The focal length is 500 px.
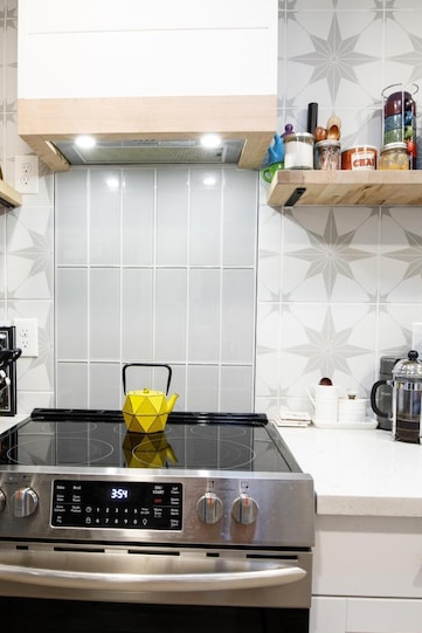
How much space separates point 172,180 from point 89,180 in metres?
0.27

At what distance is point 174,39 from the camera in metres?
1.28

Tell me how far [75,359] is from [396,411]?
1.01 m

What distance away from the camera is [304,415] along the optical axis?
1.59 metres

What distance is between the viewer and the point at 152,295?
1.67 metres

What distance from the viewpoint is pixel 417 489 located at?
1.06 meters

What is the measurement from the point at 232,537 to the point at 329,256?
3.30ft

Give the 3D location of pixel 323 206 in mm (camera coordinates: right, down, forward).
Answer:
(354, -349, 1678)

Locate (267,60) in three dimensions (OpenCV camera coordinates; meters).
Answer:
(0.13, -0.63, 1.29)

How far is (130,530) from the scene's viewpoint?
974mm

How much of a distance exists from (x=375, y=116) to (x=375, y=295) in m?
0.57

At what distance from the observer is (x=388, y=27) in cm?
169

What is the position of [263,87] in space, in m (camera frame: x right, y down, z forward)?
(0.12, -0.56, 1.29)

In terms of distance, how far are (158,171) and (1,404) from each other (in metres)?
0.92

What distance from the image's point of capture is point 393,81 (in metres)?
1.69

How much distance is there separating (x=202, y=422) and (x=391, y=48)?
1.33 m

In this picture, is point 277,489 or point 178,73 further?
point 178,73

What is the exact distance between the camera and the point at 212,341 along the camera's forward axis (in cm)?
167

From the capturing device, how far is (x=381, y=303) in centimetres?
170

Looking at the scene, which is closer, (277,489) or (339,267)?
(277,489)

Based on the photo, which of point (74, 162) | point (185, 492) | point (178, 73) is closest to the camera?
point (185, 492)

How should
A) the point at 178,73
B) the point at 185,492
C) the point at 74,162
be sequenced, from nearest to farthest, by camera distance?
the point at 185,492
the point at 178,73
the point at 74,162

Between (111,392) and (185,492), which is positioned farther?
(111,392)
